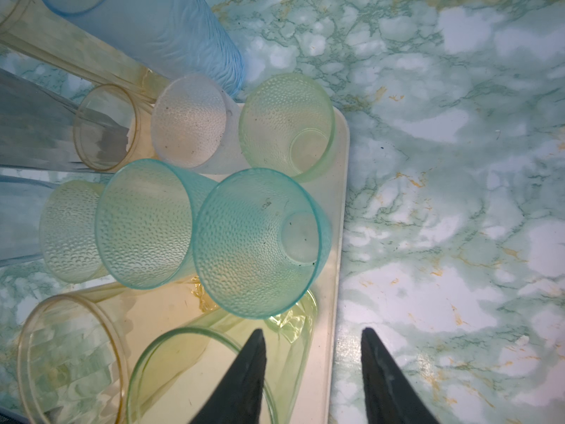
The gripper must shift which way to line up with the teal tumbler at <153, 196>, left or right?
Left.

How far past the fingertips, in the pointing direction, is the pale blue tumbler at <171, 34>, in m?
0.148 meters.

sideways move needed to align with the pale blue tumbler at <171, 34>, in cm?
Left 10.1 centimeters.

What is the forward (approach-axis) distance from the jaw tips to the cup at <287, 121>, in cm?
11.8 centimeters.

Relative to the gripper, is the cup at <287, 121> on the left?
Yes.

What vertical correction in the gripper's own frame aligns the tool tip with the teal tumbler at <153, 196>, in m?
Up 0.023 meters.

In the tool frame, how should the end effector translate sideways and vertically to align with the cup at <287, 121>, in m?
Left 0.015 meters; up 0.061 meters.

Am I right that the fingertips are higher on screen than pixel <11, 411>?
Yes.

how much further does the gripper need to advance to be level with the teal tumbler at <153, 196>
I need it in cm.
8.0 centimeters.

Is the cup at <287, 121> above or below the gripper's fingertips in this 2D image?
Above.

